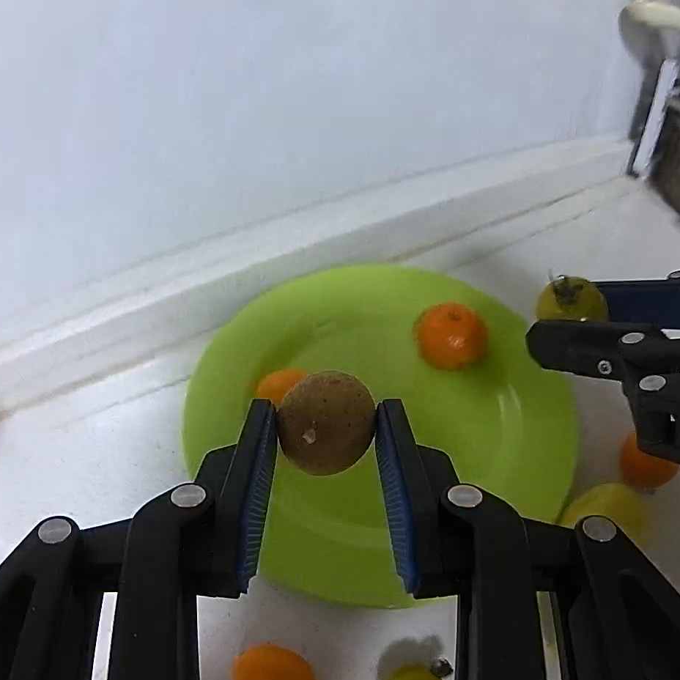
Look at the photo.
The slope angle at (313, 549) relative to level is 18°.
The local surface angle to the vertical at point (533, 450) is 72°.
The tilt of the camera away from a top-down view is 40°.
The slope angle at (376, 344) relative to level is 3°.
